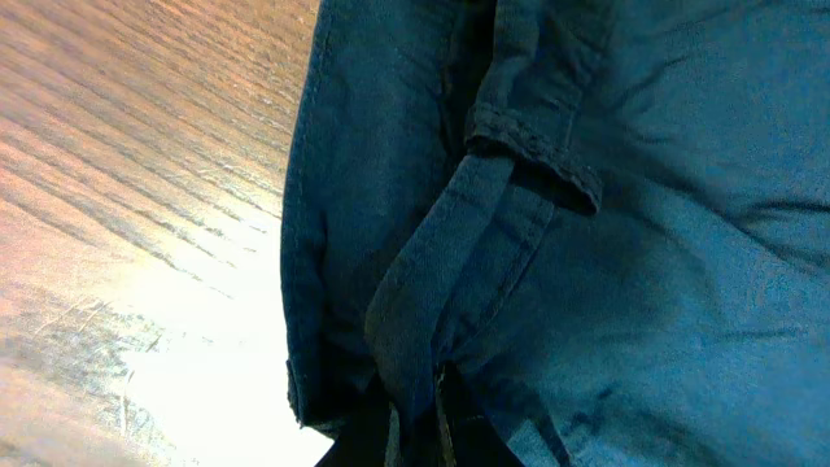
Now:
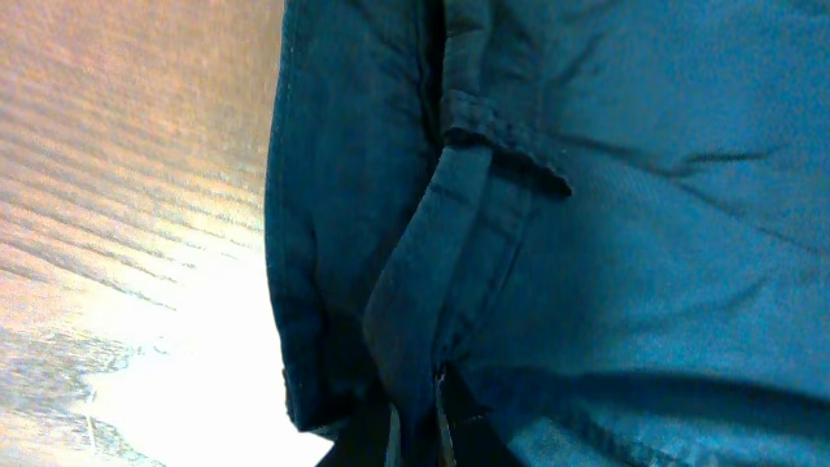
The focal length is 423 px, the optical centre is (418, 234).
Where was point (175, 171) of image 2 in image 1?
[250, 142]
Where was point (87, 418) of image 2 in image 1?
[121, 398]
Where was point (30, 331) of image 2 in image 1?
[71, 296]
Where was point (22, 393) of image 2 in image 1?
[55, 362]
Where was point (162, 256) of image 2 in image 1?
[223, 235]
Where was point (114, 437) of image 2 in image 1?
[146, 423]
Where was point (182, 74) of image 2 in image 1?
[273, 32]
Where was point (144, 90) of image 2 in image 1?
[229, 44]
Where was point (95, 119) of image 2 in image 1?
[170, 70]
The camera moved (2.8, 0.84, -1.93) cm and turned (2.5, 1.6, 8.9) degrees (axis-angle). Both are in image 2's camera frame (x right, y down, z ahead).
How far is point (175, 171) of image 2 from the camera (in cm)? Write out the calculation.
Same point in image 1: (250, 142)
Lens distortion: small
Without the rotation = (250, 142) rotated by (-2.5, -1.6, -8.9) degrees = (227, 188)
Disparity in x = 227 − 175 = 52 px
Pixels from centre = 227 − 418 = -191 px
Depth = (focal length × move right − pixels from centre × move ahead) / disparity = (423 × 2.8 − (-191) × (-1.93)) / 52 = (1184.4 − 368.63) / 52 = 815.77 / 52 = 15.7 cm
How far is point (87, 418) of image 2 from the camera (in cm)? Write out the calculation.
Same point in image 1: (121, 398)
Lens distortion: small
Without the rotation = (121, 398) rotated by (-2.5, -1.6, -8.9) degrees = (128, 470)
Disparity in y = 470 − 418 = 52 px
Pixels from centre = 470 − 234 = 236 px
Depth = (focal length × move down − pixels from centre × move ahead) / disparity = (423 × 0.84 − 236 × (-1.93)) / 52 = (355.32 − (-455.48)) / 52 = 810.8 / 52 = 15.6 cm
